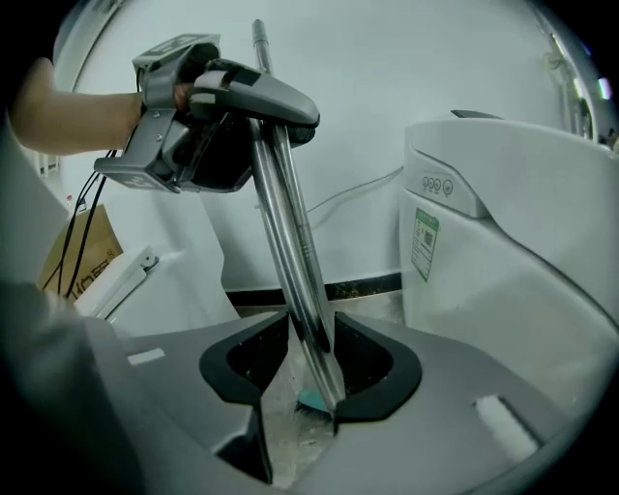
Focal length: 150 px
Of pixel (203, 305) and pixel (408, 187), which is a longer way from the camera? pixel (203, 305)
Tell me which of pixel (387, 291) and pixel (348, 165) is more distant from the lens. pixel (387, 291)
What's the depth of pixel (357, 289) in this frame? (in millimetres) 504
